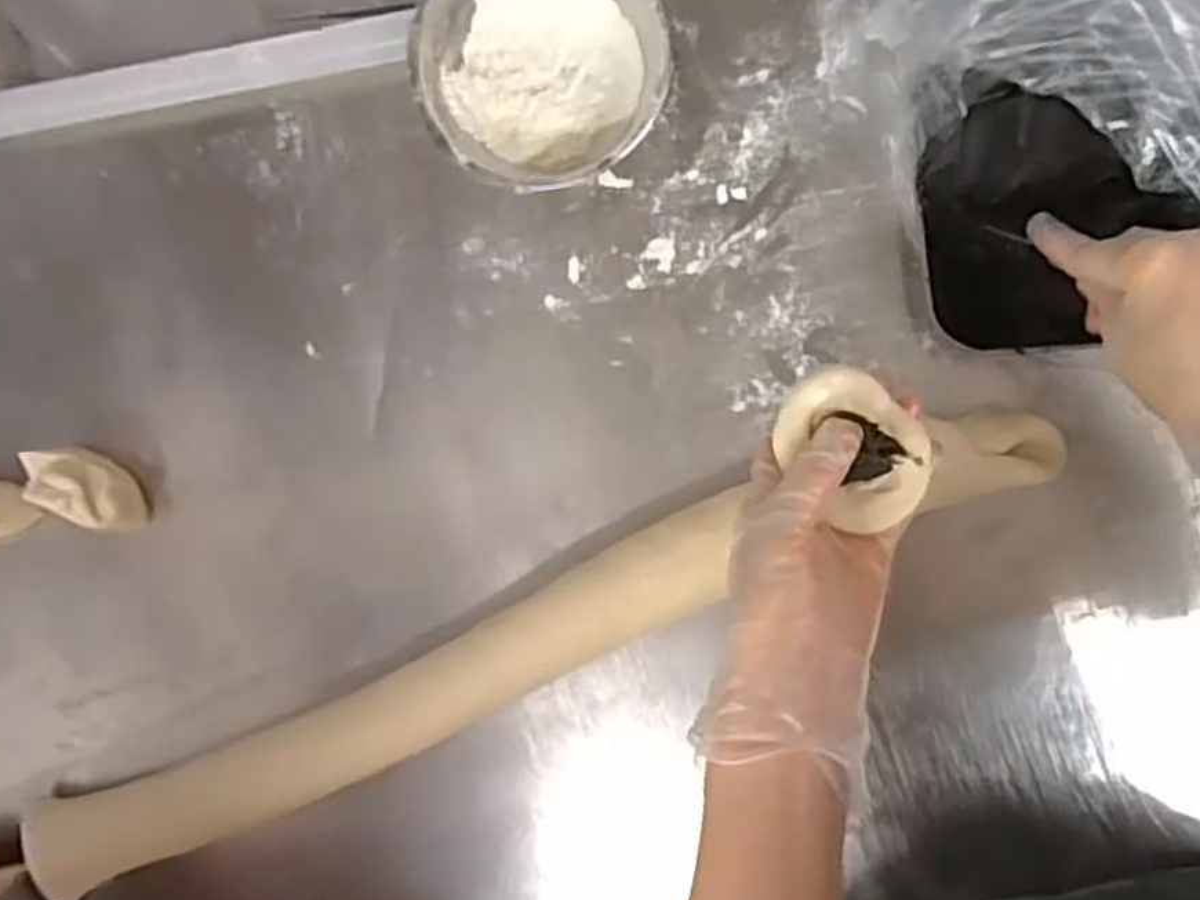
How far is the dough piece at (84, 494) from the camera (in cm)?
61.8
